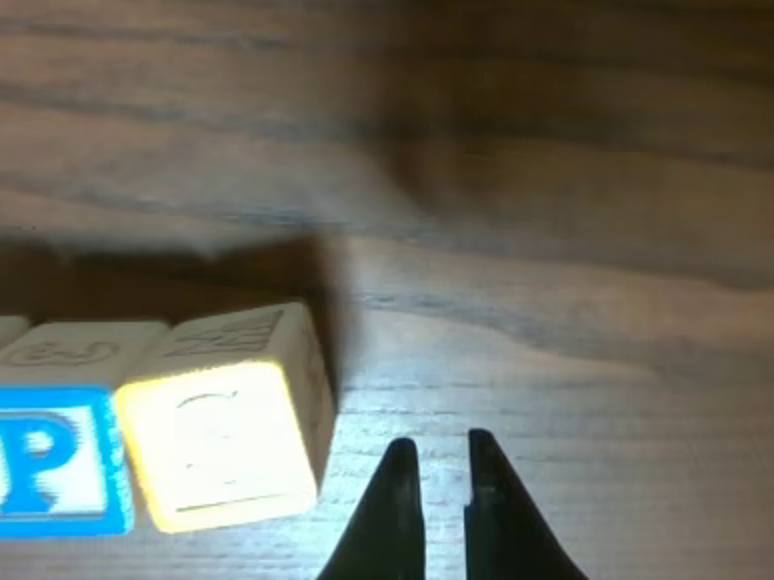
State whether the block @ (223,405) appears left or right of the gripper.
left
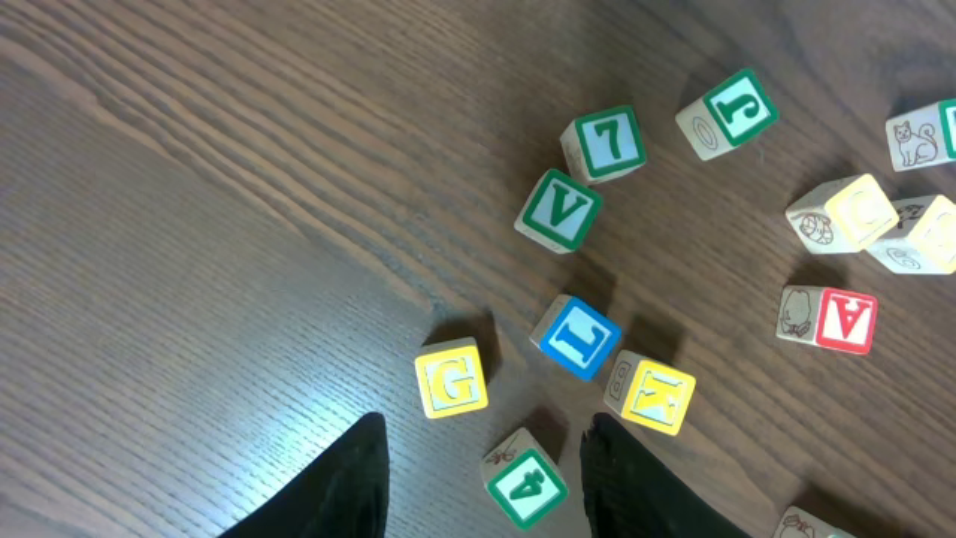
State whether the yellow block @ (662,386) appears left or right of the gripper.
right
